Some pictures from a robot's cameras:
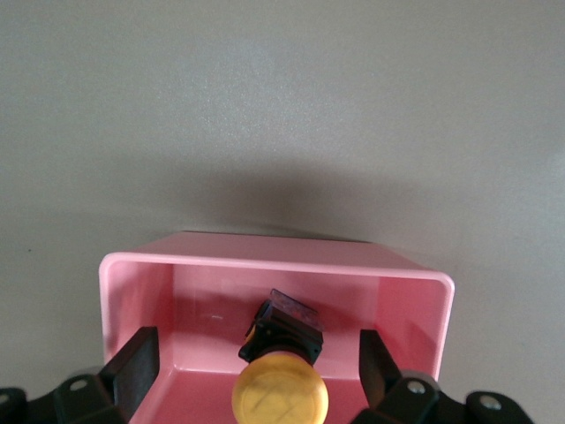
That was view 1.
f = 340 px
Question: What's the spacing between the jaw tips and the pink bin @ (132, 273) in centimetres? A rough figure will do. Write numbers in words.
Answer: Seven centimetres

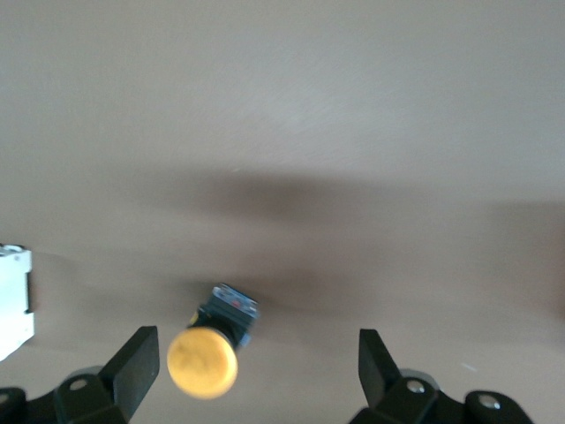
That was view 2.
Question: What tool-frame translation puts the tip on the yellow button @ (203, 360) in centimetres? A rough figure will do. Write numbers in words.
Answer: Three centimetres left, two centimetres down and two centimetres forward

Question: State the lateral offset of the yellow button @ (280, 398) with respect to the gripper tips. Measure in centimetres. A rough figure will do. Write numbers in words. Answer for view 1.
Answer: One centimetre right

